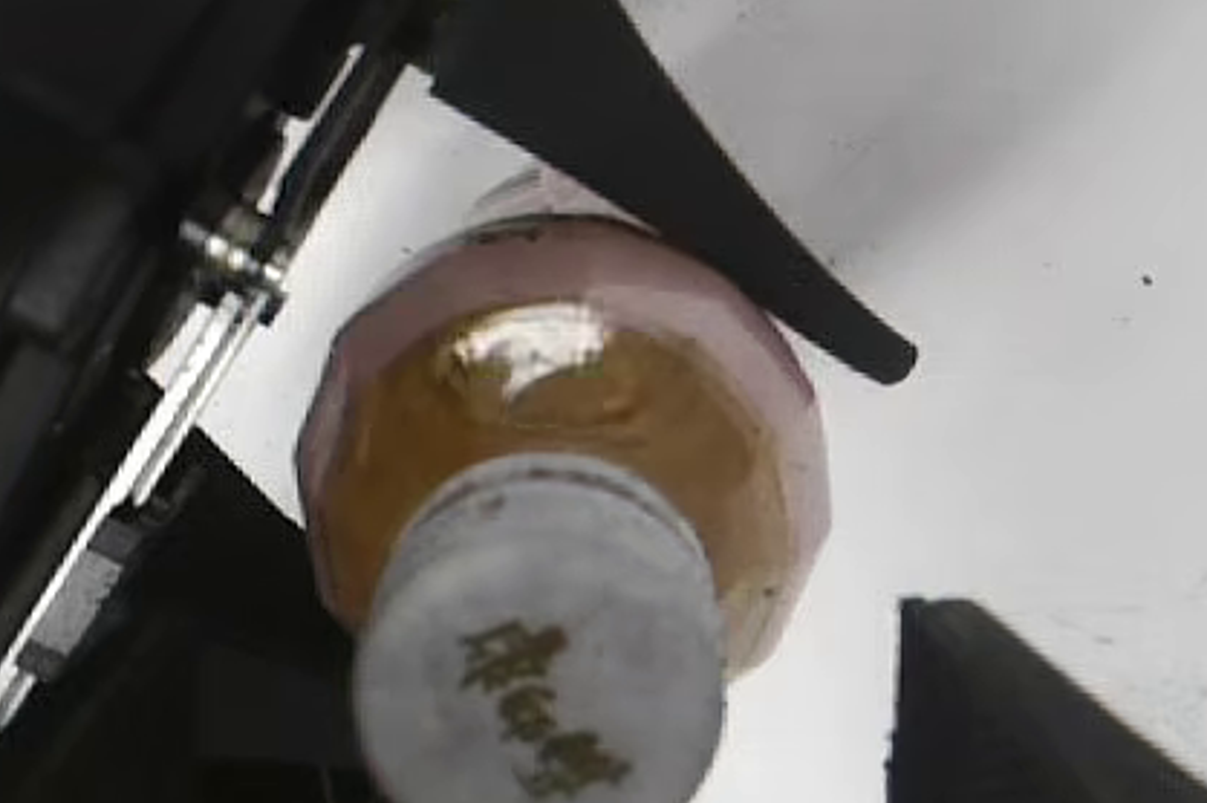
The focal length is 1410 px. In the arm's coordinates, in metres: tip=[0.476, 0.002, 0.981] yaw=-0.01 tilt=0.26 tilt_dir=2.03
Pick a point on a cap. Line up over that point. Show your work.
Cap: at (538, 660)
Where the gripper would land: (551, 714)
Offset right in the picture ≈ 0.000 m
Offset up in the picture ≈ 0.008 m
Picture right, in the arm's axes = (cos(yaw), sin(yaw)) = (cos(-0.01), sin(-0.01)) = (1.000, -0.010)
Picture up, in the arm's axes = (-sin(yaw), cos(yaw)) = (0.010, 1.000)
Move = offset right × picture right + offset up × picture up = 0.000 × (1.000, -0.010) + 0.008 × (0.010, 1.000) = (0.000, 0.008) m
New position = tip + move = (0.476, 0.002) + (0.000, 0.008) = (0.476, 0.010) m
Length of the move = √(0.000² + 0.008²) = 0.008 m
Lined up already (within 0.02 m)? 0.008 < 0.02, so yes
